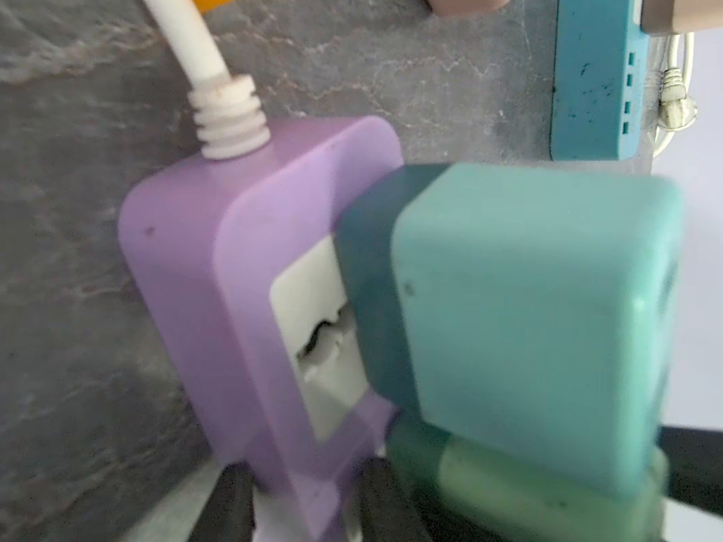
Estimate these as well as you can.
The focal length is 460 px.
Q1. If I draw an arrow from the green plug @ x=544, y=505 to the gripper, does it point right or left?
A1. left

Q2. Suppose a tracker confused the two and placed the purple power strip @ x=235, y=287 at the green plug @ x=544, y=505's location. In the image, is its error toward the right or left?
A2. right

